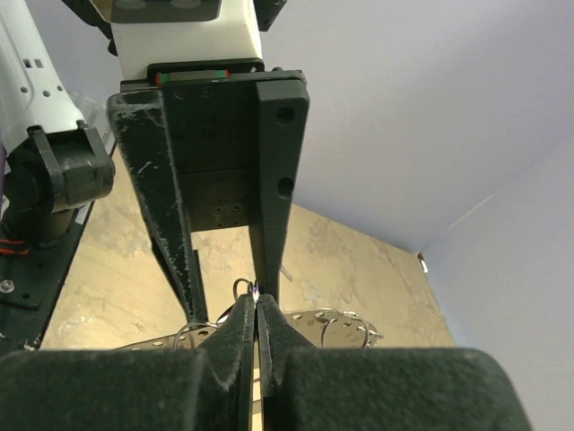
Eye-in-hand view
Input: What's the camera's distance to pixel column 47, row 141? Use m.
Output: 0.338 m
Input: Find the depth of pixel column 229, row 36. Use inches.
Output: 6.1 in
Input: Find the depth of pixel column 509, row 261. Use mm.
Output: 790 mm
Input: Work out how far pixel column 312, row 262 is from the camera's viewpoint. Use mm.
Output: 700 mm
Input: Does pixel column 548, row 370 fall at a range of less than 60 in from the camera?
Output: yes
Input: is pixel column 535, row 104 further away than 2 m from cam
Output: no
